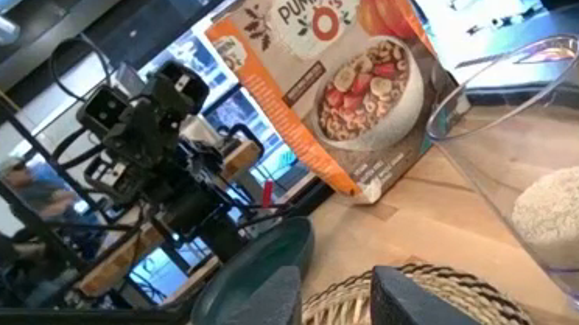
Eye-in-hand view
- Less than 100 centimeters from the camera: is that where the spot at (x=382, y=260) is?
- Yes
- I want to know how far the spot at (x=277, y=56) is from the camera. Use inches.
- 22.0 inches
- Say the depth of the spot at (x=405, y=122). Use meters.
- 0.613 meters
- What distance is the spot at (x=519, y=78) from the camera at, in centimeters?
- 27.6 centimeters
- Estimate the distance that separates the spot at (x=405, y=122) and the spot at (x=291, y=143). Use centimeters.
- 14.0 centimeters
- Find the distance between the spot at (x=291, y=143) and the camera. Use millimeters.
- 595 millimeters
